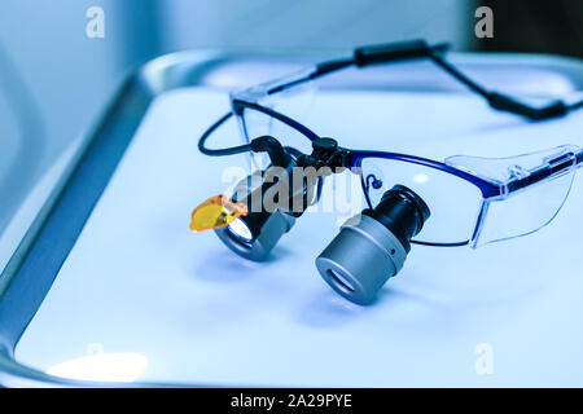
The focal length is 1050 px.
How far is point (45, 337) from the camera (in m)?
0.446
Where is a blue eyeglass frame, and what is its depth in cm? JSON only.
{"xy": [363, 155], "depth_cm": 46.7}
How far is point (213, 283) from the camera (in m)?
0.468
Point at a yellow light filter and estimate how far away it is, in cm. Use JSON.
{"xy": [217, 214], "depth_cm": 44.5}
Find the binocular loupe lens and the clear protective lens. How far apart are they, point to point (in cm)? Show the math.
Binocular loupe lens: at (373, 245), depth ≈ 44.0 cm
Clear protective lens: at (434, 193), depth ≈ 47.3 cm
Difference in the image plane ≈ 3.7 cm
Depth difference = 47.3 − 44.0 = 3.3 cm
Distance = √(difference in the image plane² + depth difference²) = √(3.7² + 3.3²) = 5.0 cm
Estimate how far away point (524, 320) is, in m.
0.443
